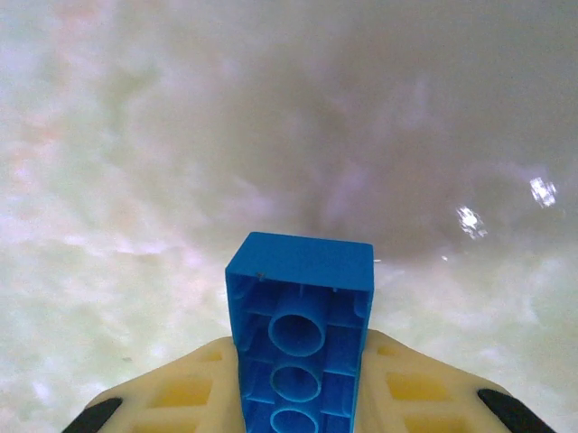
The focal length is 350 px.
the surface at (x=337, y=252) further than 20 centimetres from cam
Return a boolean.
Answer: False
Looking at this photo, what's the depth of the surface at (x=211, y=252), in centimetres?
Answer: 13.2
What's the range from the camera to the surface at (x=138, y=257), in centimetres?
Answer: 14.2
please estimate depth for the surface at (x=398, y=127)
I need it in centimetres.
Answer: 10.0
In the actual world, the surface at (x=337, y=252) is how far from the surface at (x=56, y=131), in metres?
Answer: 0.114
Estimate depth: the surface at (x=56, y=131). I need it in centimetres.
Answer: 12.9
